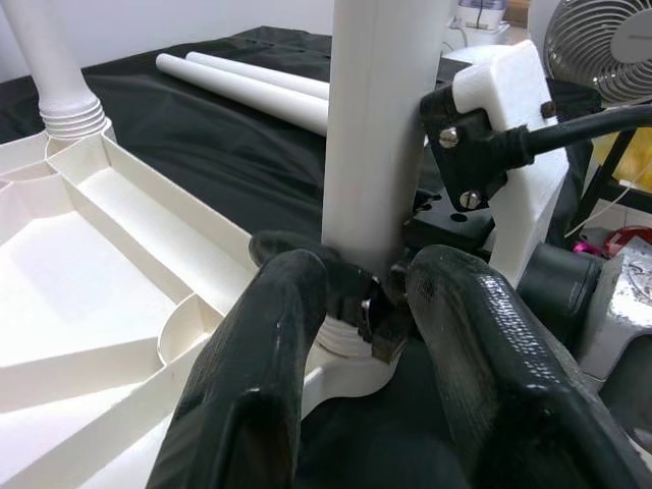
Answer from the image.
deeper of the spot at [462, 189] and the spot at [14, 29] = spot at [14, 29]
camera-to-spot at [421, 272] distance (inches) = 3.6
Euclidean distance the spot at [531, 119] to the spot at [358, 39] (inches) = 2.4
